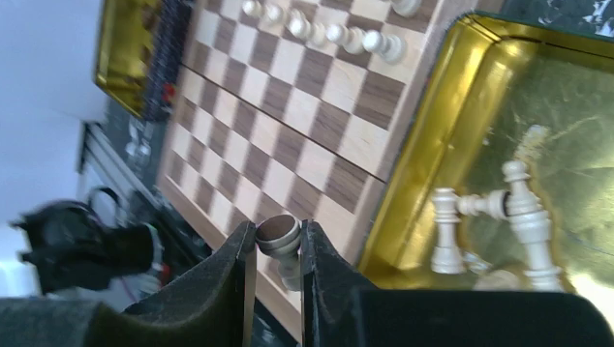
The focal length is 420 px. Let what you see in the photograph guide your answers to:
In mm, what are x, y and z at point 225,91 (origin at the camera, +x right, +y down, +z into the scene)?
(-74, -74, 378)

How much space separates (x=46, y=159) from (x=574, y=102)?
2.467ft

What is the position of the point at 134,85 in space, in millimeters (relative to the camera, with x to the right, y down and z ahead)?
(-219, -112, 530)

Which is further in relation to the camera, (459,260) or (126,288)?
(126,288)

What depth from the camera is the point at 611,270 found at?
0.636ft

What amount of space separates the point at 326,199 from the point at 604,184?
158 mm

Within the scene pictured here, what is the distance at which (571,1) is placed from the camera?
8.26 inches

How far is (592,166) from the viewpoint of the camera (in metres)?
0.199

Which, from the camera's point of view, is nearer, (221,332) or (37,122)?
(221,332)

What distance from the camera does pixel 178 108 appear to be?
438 millimetres

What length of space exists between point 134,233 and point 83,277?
0.248 ft

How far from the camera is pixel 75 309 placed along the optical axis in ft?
0.108

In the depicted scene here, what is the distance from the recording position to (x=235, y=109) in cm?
36.5

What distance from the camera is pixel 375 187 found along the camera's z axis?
10.33 inches

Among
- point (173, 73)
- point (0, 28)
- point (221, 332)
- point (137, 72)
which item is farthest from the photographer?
point (0, 28)

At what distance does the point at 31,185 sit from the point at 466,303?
32.28 inches

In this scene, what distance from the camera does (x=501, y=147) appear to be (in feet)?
0.751

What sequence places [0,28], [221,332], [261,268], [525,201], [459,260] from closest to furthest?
[221,332] < [525,201] < [459,260] < [261,268] < [0,28]

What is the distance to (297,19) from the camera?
0.275 metres

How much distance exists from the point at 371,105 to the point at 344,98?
23 mm

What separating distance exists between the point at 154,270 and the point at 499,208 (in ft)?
1.377

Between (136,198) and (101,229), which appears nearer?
(101,229)

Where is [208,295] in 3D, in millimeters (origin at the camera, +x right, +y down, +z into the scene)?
(-19, 23, 80)
